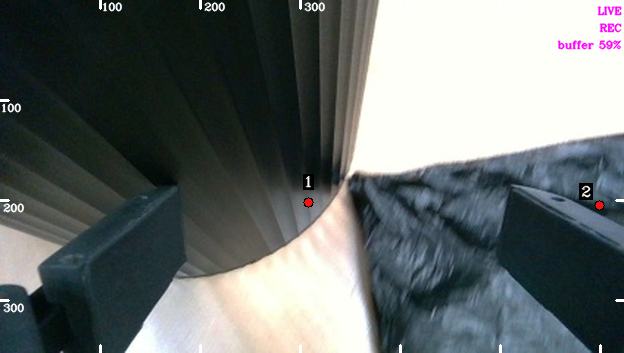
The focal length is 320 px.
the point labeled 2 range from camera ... 17 centimetres
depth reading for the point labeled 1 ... 16 centimetres
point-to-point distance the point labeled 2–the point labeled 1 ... 16 centimetres
